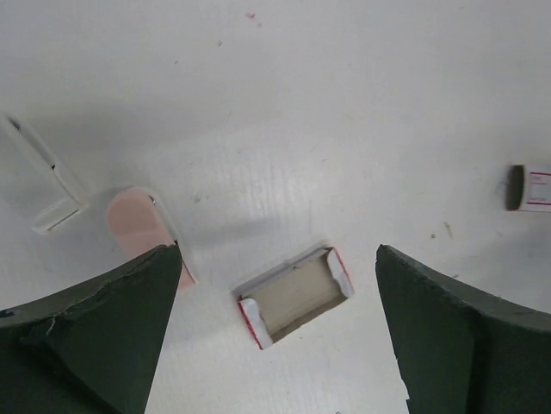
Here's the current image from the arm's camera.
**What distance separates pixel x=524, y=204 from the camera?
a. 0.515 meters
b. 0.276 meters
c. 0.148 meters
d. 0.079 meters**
b. 0.276 meters

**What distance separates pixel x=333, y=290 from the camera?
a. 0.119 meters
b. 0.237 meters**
b. 0.237 meters

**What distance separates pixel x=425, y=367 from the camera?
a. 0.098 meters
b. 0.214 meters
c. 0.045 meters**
a. 0.098 meters

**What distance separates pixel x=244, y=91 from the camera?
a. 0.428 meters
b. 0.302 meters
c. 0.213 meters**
c. 0.213 meters

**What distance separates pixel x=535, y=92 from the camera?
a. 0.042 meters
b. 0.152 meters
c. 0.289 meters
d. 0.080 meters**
c. 0.289 meters

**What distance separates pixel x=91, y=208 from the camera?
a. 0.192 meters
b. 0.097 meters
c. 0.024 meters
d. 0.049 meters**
a. 0.192 meters

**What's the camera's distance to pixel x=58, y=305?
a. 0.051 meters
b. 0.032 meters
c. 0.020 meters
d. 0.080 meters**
d. 0.080 meters

